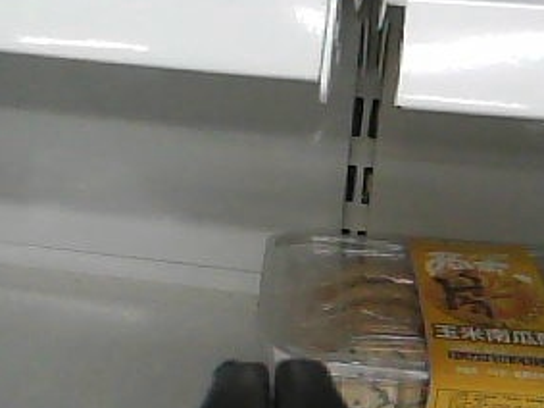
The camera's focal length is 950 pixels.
For this image, determine the depth of the spot at pixel (104, 181). Answer in millimeters.
Answer:
682 millimetres
Estimate the true distance between the spot at pixel (220, 308) and the spot at pixel (187, 306). Answer in millimeters.
Answer:
23 millimetres
depth from camera for the spot at pixel (187, 306)
Answer in millimeters.
Answer:
671 millimetres
